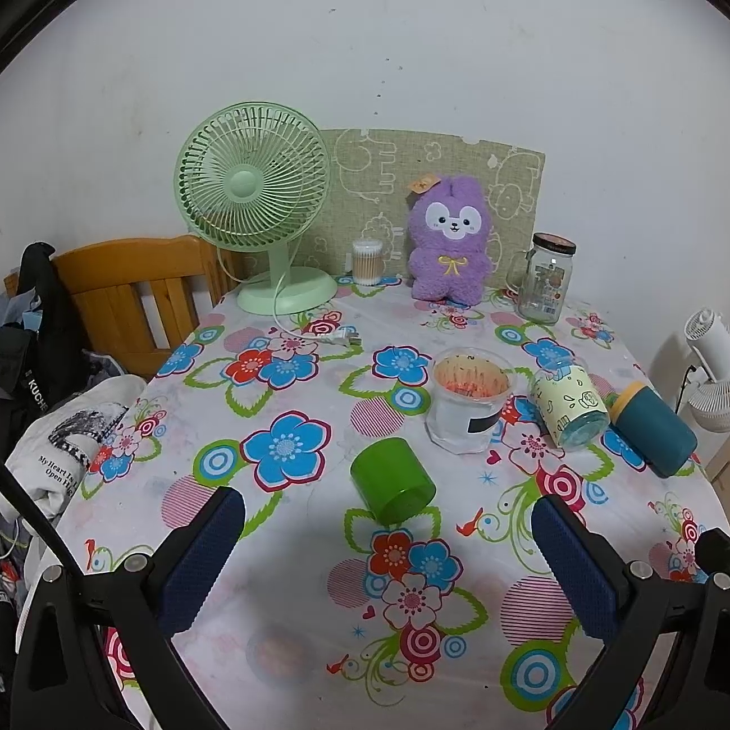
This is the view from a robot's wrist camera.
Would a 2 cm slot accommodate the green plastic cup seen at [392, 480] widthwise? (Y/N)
N

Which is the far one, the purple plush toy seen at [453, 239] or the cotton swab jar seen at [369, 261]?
The cotton swab jar

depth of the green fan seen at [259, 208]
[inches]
14.8 in

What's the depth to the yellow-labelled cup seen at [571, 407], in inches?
11.3 in

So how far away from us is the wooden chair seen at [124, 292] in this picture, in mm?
632 mm

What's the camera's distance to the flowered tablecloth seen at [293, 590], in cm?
21.0 cm

